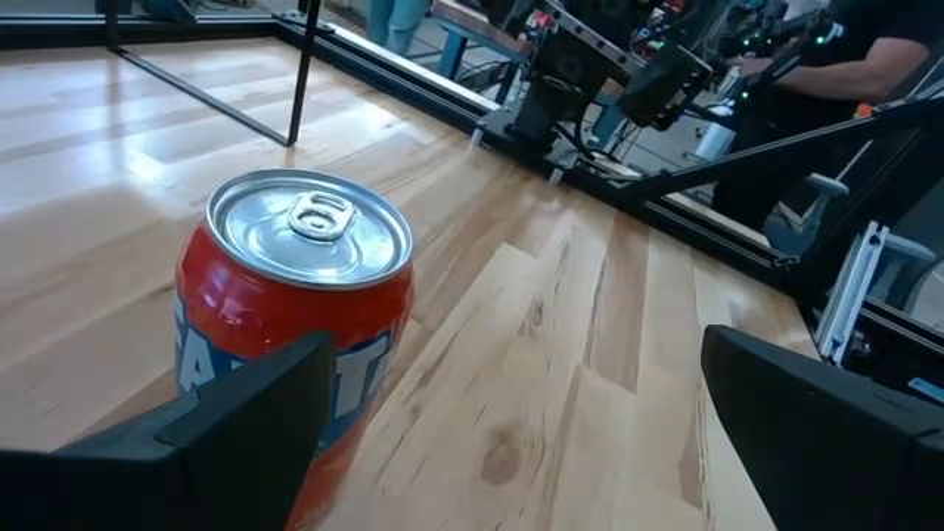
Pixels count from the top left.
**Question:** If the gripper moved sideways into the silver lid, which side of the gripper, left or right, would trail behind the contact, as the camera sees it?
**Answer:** Right.

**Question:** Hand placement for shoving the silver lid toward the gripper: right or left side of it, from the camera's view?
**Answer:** Left.

